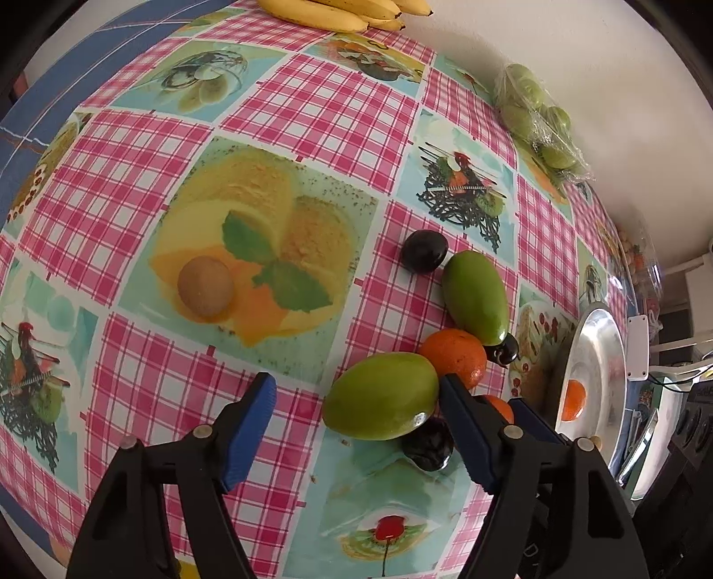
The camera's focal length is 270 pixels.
**Question:** Would the centre of the photo get closer to the brown round fruit @ (206,290) if the brown round fruit @ (206,290) were nudged slightly rightward?
**Answer:** yes

**Question:** From the camera's view, which side of the green fruit @ (384,397) should I push, right or left, to slide it away from the brown round fruit @ (206,290)?
**Answer:** left

**Question:** In a y-up frame laid over the photo, is the y component of the offset vector from the green fruit @ (384,397) toward the brown round fruit @ (206,290) positive or negative?
**Answer:** positive

